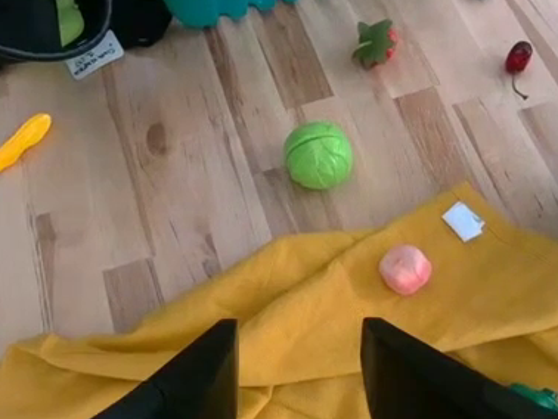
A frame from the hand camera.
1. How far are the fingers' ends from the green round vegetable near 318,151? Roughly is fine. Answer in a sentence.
Distance is 26 cm.
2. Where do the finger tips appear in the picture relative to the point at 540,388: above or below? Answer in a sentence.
The finger tips appear above the point at 540,388 in the picture.
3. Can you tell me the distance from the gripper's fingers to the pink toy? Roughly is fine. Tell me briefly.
approx 22 cm
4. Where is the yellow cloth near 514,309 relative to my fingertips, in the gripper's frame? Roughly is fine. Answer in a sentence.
It's 15 cm to the right, 8 cm down and 18 cm forward in the gripper's frame.
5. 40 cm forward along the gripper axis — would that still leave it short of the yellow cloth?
no
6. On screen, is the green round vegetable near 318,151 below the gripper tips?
No.
